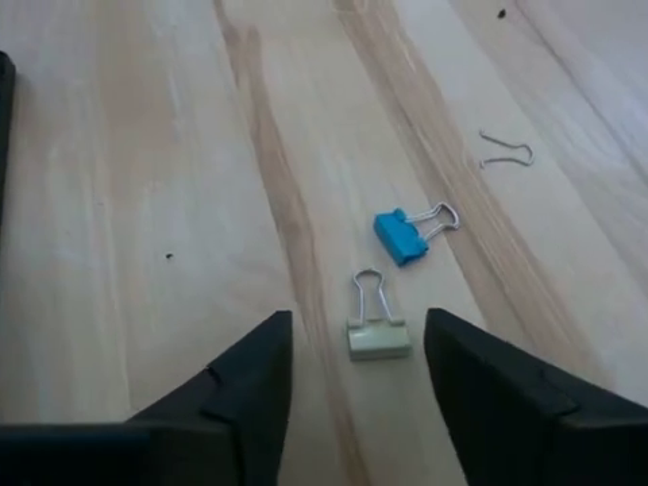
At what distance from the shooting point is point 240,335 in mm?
119

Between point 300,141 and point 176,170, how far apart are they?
43mm

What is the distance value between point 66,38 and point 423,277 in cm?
16.2

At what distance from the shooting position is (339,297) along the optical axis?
0.12 m

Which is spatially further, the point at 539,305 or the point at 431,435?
the point at 539,305

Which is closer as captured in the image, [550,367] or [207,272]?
[550,367]

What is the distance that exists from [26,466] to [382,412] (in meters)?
0.08

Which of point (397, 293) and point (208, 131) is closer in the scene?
point (397, 293)

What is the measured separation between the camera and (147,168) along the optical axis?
0.466 ft

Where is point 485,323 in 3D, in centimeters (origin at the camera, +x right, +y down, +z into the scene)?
(4.5, 2.3, 12.3)

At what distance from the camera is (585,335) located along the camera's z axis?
0.12 meters

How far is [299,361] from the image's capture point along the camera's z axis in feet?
0.38

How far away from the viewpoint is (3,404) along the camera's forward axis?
0.11 metres

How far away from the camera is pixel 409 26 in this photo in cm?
17.7

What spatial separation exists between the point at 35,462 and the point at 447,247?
0.12m

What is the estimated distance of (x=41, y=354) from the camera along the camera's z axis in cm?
11.5

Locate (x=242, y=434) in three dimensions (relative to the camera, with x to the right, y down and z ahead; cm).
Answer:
(-1.2, 2.7, 6.1)
